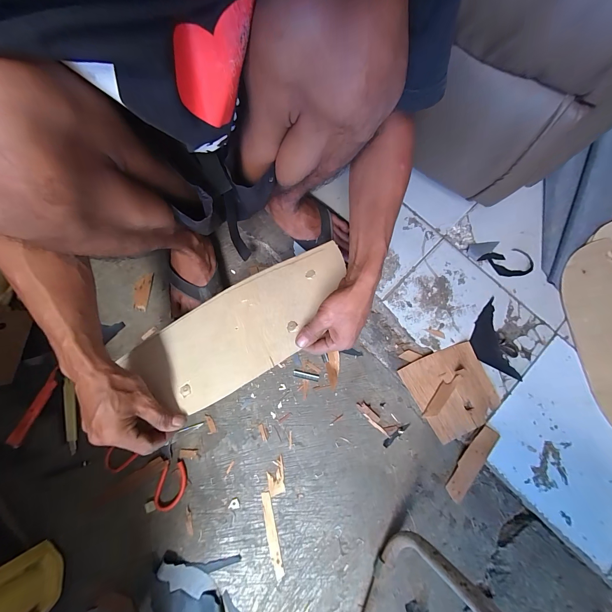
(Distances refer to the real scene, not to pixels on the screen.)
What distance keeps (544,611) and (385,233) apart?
2.244 feet

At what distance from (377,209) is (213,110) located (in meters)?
0.213

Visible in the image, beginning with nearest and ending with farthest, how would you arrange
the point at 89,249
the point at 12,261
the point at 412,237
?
the point at 89,249, the point at 12,261, the point at 412,237

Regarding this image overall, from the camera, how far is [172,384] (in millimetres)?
408

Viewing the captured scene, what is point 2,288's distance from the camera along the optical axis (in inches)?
21.25

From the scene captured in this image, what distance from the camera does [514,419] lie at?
21.45 inches

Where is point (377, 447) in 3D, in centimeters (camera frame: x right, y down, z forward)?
(13.4, 26.5, 53.5)

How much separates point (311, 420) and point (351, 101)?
1.627ft

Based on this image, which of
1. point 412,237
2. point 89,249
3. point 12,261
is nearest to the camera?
point 89,249

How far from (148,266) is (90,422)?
0.353m

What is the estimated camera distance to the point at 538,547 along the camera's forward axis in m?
0.504

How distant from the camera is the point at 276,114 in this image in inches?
10.26

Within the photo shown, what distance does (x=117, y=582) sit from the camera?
45.4 cm

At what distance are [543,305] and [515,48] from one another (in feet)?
1.518

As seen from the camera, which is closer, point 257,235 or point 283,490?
point 283,490

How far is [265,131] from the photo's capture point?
30.2cm

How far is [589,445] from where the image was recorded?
528 millimetres

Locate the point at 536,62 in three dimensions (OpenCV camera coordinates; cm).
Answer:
(28.0, -29.6, 34.5)

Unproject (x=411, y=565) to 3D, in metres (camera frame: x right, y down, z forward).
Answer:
(0.180, 0.443, 0.484)

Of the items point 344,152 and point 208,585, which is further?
point 208,585

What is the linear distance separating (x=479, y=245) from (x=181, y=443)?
72.8 cm

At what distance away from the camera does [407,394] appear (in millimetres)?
562

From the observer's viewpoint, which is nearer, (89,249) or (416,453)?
(89,249)
